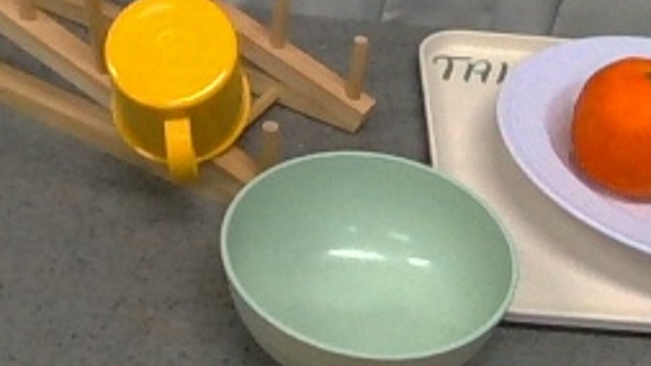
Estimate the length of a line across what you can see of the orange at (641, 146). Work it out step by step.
Real span ~ 8.0 cm
Endpoints: (641, 57), (641, 199)
Span in the image = 199 - 57 = 142 px
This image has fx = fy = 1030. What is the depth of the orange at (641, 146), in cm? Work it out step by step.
Depth = focal length * real span / span in the image = 1030 * 8.0 / 142 = 58.0 cm
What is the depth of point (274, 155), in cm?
56.5
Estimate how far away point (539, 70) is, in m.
0.669
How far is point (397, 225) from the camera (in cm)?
53.0
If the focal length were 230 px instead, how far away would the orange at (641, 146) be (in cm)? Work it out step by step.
Depth = focal length * real span / span in the image = 230 * 8.0 / 142 = 13.0 cm
